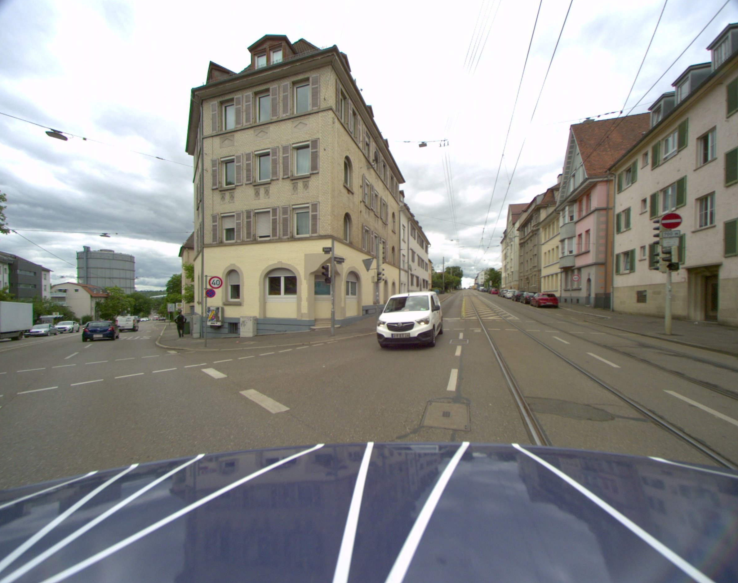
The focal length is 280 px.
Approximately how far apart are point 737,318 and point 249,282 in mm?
21600

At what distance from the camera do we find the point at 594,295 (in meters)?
24.1

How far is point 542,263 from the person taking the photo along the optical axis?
4258cm

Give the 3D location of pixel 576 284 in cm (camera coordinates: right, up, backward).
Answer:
(2058, 70, -2794)

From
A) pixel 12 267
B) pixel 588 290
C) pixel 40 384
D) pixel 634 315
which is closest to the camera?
pixel 40 384

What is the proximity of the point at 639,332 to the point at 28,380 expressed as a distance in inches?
838

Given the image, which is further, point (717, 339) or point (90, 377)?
point (717, 339)

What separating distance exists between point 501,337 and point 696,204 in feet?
39.7

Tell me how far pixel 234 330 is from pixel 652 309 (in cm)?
2421

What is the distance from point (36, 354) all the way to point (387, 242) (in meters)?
21.3

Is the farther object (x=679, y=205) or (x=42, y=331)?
(x=42, y=331)

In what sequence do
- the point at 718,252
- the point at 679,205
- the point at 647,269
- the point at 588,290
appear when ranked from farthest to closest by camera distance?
the point at 588,290 → the point at 647,269 → the point at 679,205 → the point at 718,252

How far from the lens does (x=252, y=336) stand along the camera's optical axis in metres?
14.5

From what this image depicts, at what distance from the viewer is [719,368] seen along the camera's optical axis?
6.49 metres

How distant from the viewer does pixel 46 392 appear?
6285 millimetres

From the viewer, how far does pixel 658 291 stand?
16.0 meters

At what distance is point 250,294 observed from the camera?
15064 mm

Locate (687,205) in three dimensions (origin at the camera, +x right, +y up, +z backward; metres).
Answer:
(15.80, 4.23, -14.06)

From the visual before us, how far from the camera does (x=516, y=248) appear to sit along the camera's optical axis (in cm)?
6188

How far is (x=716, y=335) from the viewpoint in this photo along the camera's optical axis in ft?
35.9

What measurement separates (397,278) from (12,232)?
1036 inches

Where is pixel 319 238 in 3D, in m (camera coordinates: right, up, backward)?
(-2.37, 2.51, -13.68)
